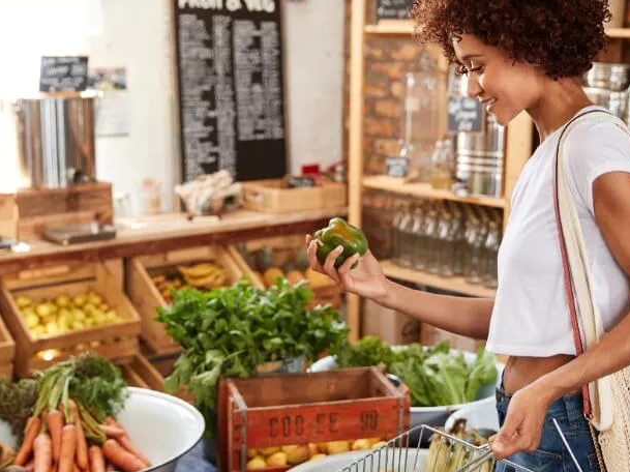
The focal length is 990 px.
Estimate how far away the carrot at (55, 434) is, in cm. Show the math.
Endpoints: (51, 410), (58, 457)
Physical size ≈ 10.2 cm
Size in the image = √((58 − 51)² + (457 − 410)²) = 48 px
Depth = focal length × physical size / size in the image = 990 × 10.2 / 48 = 210.4 cm
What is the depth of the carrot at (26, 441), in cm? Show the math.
Endpoints: (36, 416), (20, 465)
Physical size ≈ 11.4 cm
Size in the image = √((36 − 20)² + (465 − 416)²) = 52 px
Depth = focal length × physical size / size in the image = 990 × 11.4 / 52 = 217.0 cm
